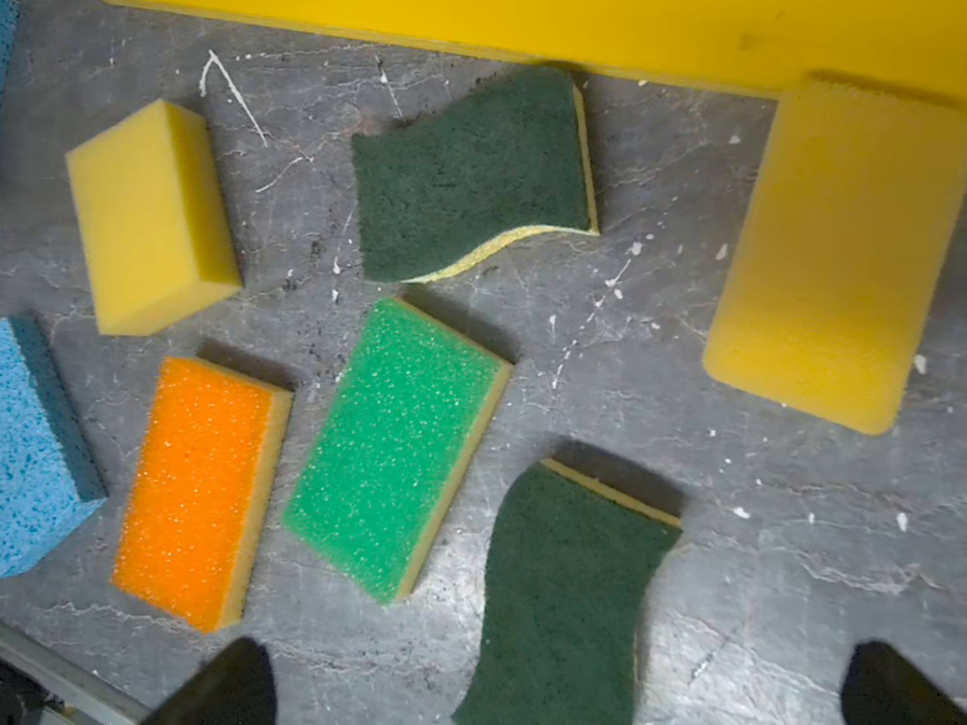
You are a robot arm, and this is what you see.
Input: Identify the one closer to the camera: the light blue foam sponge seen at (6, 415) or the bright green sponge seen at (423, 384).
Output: the bright green sponge
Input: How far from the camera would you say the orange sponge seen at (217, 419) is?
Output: roughly 31.3 cm
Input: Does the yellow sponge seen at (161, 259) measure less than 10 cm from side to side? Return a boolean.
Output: true
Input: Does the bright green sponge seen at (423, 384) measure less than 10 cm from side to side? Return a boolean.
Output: true
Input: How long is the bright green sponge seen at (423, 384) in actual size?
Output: roughly 11.4 cm
